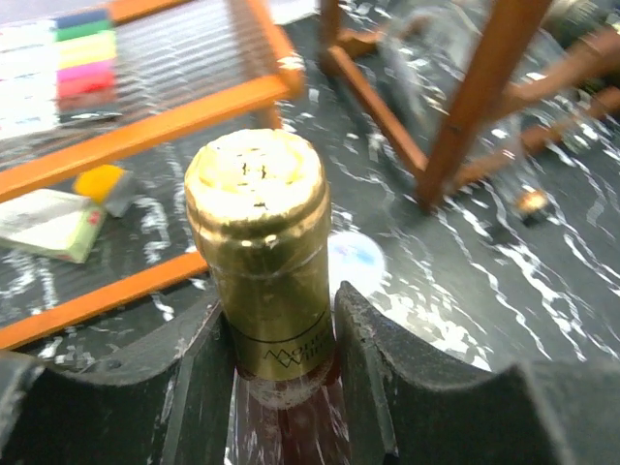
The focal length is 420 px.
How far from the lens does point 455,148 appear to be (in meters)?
0.325

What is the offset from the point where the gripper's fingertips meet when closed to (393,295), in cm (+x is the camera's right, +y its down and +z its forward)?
(8.5, 3.9, 24.0)

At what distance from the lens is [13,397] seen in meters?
0.032

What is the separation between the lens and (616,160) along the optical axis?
1.455 feet

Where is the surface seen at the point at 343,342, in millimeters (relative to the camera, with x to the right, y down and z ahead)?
(9, 30, 113)

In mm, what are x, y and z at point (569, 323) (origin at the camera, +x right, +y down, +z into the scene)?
(230, 80, 377)

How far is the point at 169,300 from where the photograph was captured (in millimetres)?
390

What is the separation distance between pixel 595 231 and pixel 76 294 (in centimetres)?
50.5

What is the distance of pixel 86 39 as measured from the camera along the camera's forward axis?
0.961ft

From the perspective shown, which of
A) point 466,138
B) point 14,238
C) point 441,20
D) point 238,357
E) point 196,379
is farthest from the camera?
point 441,20

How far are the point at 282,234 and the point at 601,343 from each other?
0.399m

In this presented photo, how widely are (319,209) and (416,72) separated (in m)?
0.431

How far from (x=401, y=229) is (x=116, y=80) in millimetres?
279

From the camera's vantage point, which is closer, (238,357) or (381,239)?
(238,357)

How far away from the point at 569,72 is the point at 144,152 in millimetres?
400

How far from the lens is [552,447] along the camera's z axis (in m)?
0.030

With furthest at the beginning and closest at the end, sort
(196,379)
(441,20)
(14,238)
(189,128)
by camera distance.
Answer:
(441,20), (14,238), (189,128), (196,379)

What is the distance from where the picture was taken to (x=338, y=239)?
0.353 metres

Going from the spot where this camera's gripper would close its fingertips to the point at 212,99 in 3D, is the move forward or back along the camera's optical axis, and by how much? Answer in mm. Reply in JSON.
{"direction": "forward", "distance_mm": 136}

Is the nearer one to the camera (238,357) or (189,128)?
(238,357)

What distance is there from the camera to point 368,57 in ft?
1.648

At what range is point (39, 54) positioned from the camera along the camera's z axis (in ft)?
0.946

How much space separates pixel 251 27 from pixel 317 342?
10.60 inches

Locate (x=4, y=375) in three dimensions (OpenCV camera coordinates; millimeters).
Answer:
(-25, 12, 32)

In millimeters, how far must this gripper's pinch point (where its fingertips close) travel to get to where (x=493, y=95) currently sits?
206

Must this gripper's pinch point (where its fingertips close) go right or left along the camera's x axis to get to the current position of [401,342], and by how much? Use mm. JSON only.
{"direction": "right", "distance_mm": 28}

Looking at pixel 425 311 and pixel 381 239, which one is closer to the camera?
pixel 425 311
